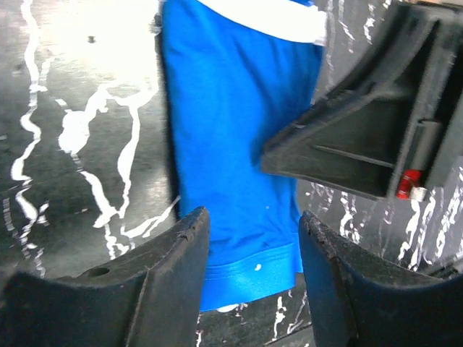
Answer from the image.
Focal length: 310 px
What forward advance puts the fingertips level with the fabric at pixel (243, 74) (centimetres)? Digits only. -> 8.7
